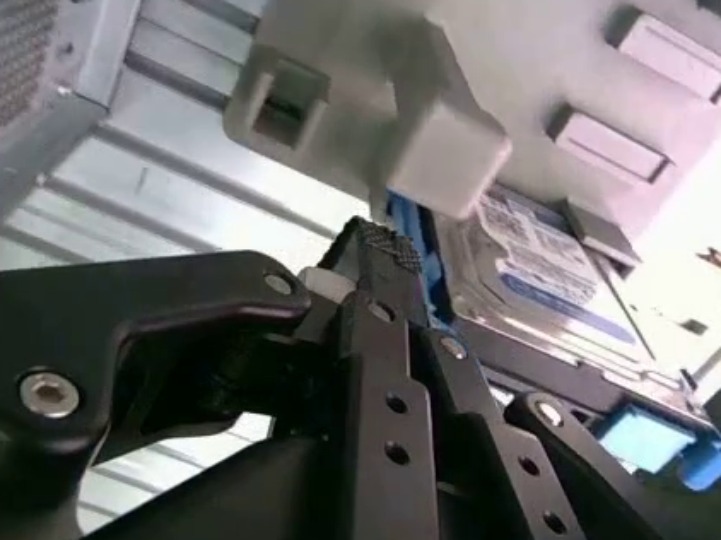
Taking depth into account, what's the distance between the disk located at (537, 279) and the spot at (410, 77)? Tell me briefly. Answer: About 9.0 cm, straight-line.
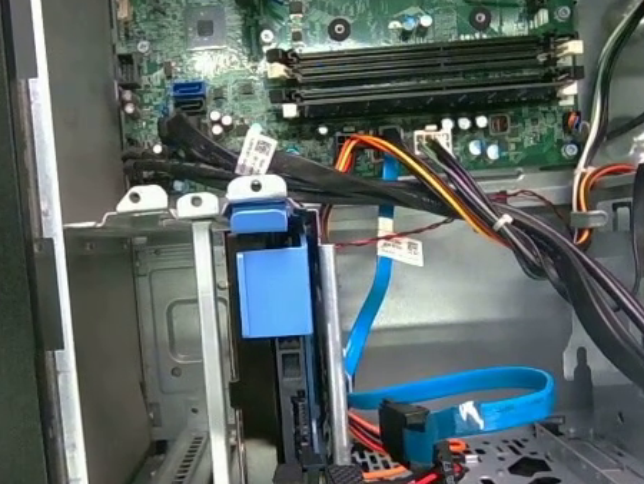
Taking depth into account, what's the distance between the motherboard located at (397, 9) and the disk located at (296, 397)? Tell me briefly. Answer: About 22.5 cm, straight-line.
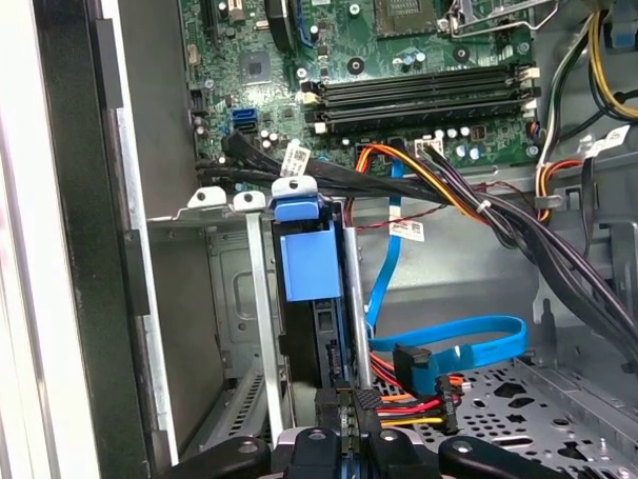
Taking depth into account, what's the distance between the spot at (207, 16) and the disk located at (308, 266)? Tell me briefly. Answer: About 22.9 cm, straight-line.
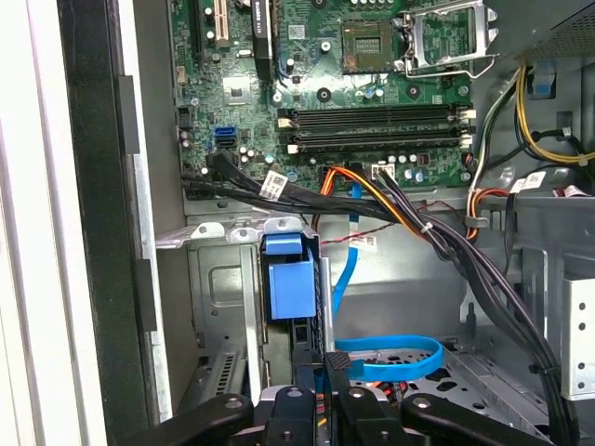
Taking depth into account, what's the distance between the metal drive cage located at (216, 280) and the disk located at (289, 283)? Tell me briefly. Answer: About 16.7 cm, straight-line.
